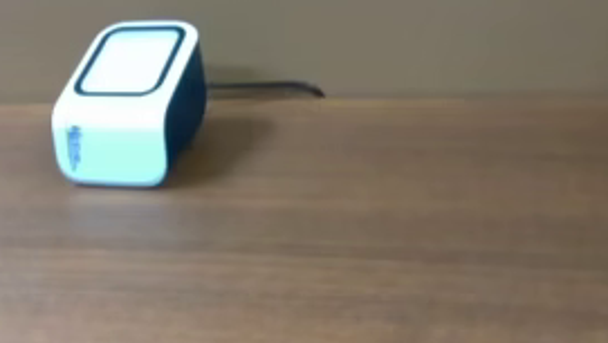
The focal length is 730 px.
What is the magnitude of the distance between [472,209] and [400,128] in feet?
0.420

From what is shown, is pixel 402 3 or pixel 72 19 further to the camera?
pixel 72 19

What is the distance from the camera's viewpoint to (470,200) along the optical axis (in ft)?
1.557

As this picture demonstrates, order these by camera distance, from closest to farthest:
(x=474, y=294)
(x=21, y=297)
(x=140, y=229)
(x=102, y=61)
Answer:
(x=474, y=294) < (x=21, y=297) < (x=140, y=229) < (x=102, y=61)

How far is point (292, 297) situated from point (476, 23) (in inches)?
11.78

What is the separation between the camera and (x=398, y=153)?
540 millimetres

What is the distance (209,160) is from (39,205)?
0.415ft

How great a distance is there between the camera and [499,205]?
46.6cm

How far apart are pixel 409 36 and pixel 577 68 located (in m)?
0.140

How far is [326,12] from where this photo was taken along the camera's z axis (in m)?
0.605

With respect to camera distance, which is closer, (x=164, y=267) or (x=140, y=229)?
(x=164, y=267)

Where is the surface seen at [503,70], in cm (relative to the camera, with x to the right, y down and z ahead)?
(16.7, -8.5, 60.3)

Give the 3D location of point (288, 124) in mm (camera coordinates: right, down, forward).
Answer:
(-13, -39, 602)

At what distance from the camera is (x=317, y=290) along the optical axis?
409mm

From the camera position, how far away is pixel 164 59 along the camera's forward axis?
0.543m

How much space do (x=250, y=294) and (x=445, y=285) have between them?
0.108m

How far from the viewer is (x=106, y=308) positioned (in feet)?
1.362

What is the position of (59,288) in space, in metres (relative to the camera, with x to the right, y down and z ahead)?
(-0.144, 0.068, 0.437)

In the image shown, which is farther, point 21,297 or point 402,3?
point 402,3

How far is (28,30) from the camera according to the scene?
0.664m

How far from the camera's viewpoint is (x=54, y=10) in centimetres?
64.8

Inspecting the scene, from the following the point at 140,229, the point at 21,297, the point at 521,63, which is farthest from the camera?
the point at 521,63

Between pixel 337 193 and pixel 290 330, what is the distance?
135 millimetres
